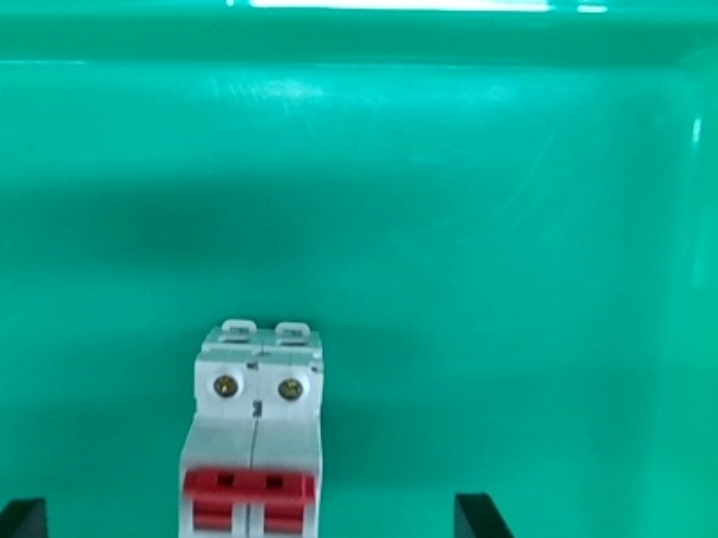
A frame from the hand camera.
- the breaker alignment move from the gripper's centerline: left by 0 cm, up by 1 cm
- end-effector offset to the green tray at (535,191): right by 9 cm, up by 7 cm, forward by 6 cm
